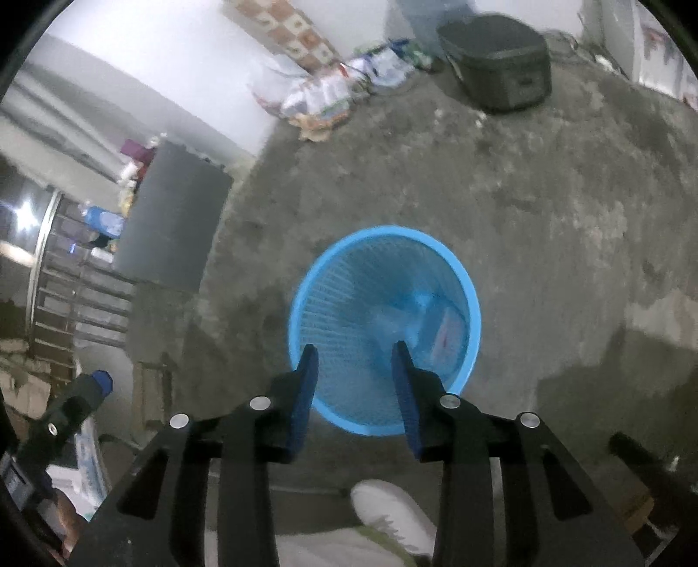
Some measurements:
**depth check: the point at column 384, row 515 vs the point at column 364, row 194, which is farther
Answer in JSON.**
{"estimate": "point at column 364, row 194"}

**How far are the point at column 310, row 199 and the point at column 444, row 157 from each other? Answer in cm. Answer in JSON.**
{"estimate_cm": 40.2}

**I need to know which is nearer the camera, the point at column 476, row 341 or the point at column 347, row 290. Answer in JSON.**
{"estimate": "point at column 476, row 341"}

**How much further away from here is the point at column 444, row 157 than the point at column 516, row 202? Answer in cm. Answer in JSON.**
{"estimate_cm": 11.2}

